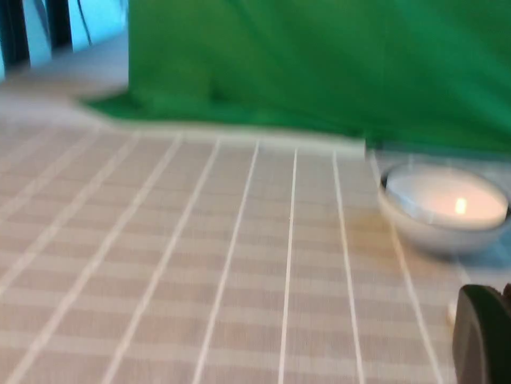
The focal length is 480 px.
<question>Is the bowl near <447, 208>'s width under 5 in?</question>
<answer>yes</answer>
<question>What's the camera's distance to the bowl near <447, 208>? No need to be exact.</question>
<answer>roughly 18 in</answer>
